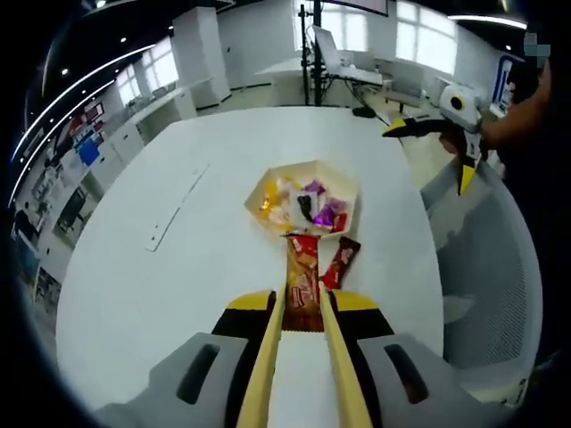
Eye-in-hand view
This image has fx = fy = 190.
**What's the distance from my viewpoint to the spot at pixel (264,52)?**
About 316.5 centimeters

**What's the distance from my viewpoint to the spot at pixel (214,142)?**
About 60.1 centimeters

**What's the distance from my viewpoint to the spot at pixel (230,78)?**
About 371.4 centimeters

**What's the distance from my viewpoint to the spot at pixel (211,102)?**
About 332.5 centimeters

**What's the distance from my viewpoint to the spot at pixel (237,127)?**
About 66.2 centimeters

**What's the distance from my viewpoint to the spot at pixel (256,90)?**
About 379.5 centimeters

